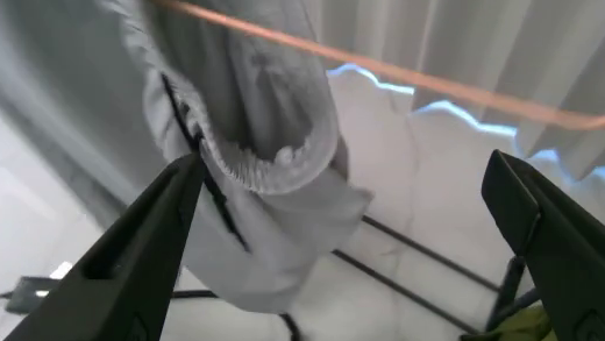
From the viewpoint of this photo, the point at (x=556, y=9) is nine hundred fifty-four millimetres away.
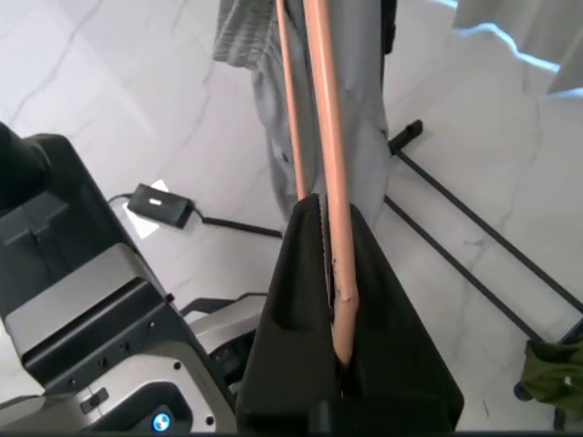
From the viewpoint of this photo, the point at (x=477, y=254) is one thousand one hundred four millimetres away.
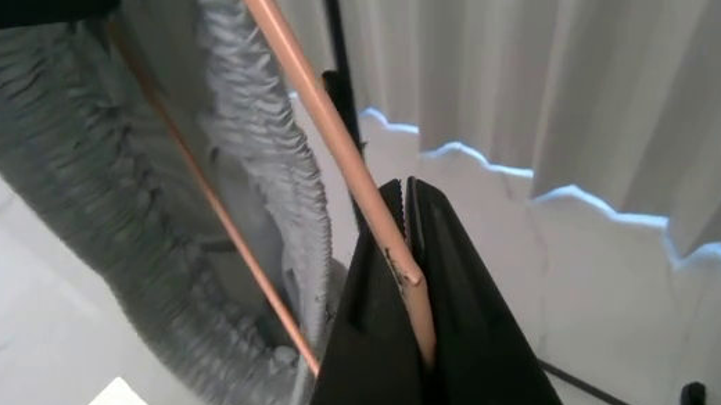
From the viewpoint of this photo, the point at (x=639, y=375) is one thousand thirty millimetres away.
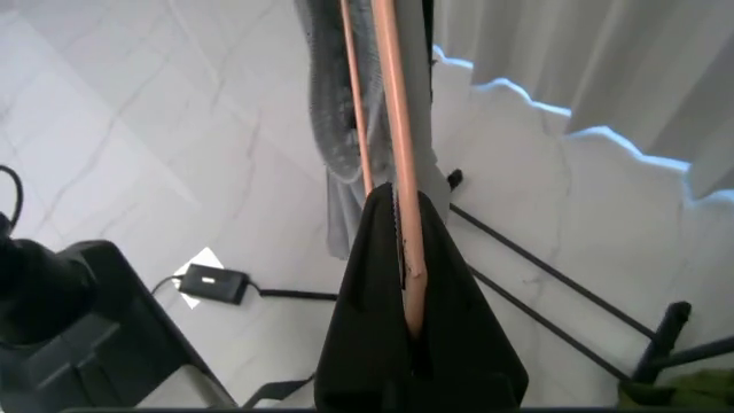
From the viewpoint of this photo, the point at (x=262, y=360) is one thousand sixty-four millimetres away.
